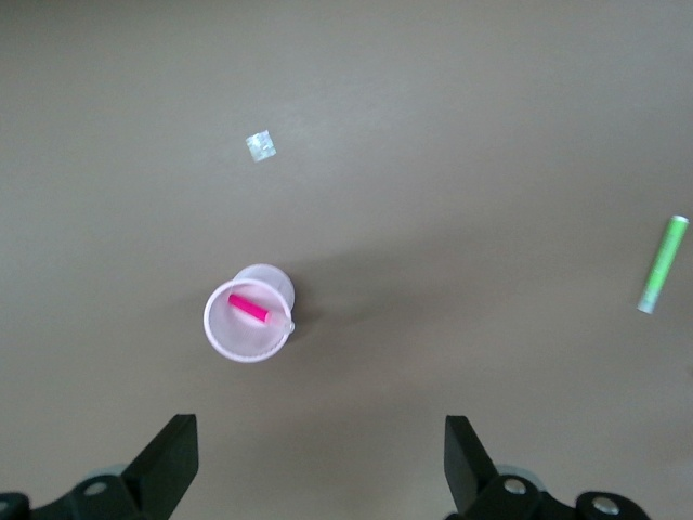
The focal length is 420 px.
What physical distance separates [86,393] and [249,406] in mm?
211

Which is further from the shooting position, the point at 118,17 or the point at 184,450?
the point at 118,17

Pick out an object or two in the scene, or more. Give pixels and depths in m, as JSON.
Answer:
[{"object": "pink cup", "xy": [267, 284], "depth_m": 0.434}, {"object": "small scrap", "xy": [260, 145], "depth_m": 0.495}]

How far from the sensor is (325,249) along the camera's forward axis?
52.4cm

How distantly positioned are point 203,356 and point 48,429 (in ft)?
0.750

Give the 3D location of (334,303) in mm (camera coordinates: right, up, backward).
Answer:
(-20, -50, -537)

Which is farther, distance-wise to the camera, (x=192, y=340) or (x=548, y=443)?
(x=548, y=443)

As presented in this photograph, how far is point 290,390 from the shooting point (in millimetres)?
556

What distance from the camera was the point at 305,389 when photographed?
557 millimetres

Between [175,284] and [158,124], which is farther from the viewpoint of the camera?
[175,284]

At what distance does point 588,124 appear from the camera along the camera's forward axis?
513mm

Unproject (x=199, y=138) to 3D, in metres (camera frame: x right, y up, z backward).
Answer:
(-0.176, 0.148, -0.490)

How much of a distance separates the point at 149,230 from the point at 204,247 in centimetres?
6.7

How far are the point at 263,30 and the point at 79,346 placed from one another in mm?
446

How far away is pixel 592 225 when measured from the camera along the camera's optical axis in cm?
53.7

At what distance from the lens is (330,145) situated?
500mm

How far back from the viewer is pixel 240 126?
490mm

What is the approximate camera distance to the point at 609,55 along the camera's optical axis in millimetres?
499
